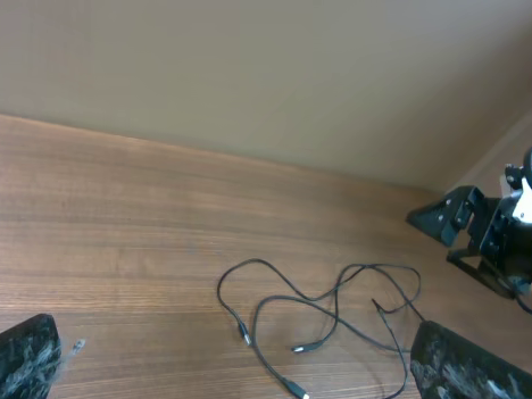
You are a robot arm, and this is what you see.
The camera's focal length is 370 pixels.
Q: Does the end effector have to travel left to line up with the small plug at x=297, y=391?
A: No.
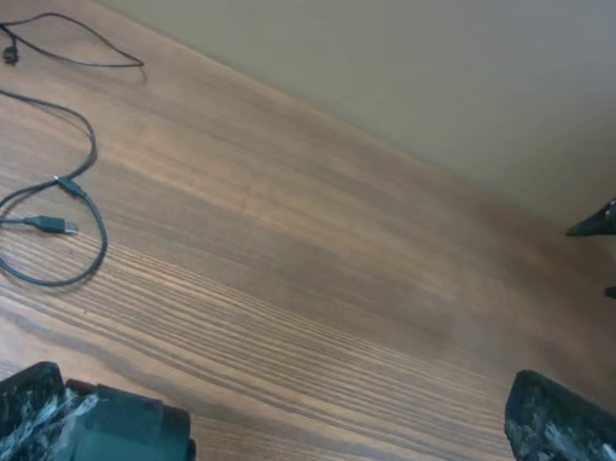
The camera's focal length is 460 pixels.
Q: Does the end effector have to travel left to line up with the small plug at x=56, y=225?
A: Yes.
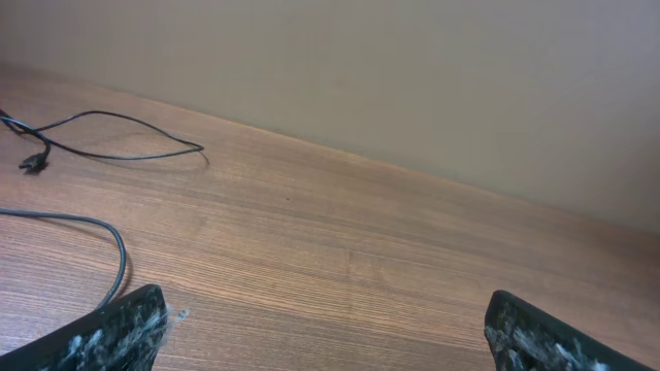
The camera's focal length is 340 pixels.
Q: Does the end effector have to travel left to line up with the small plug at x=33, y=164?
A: Yes.
